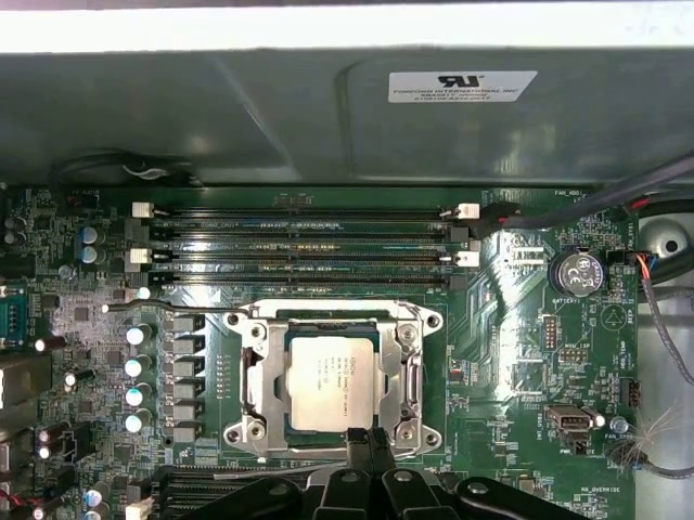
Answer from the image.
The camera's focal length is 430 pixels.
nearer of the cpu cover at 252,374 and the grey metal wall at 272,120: The grey metal wall
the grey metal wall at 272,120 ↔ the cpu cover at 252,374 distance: 4.5 inches
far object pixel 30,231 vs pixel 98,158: Pixel 30,231
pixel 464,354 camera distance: 7.9 inches
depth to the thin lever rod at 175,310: 7.9 inches
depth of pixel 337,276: 7.9 inches
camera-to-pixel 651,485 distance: 8.3 inches
